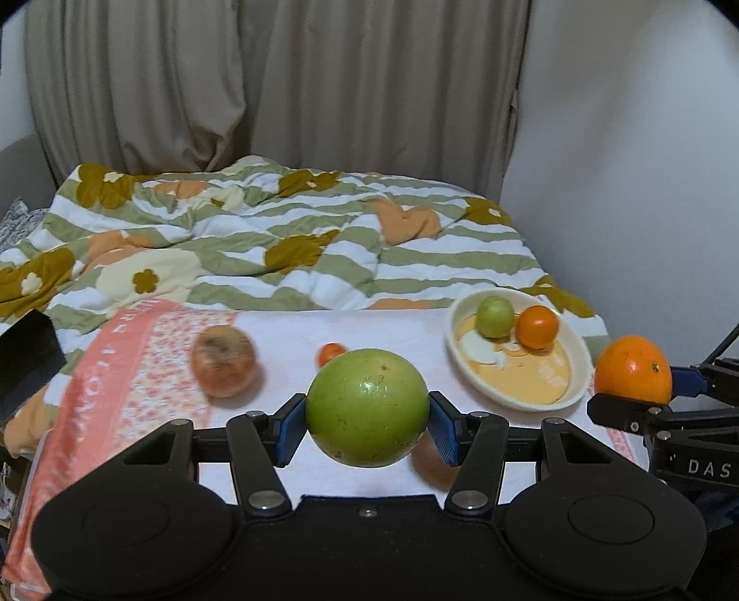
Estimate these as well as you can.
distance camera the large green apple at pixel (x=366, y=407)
12.1 cm from the camera.
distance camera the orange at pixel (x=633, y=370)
14.2 cm from the camera.
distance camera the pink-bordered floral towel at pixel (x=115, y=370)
32.6 cm from the camera.
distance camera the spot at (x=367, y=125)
126.2 cm from the camera.
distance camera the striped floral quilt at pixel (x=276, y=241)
86.6 cm from the camera.
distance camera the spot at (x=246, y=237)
85.2 cm from the camera.
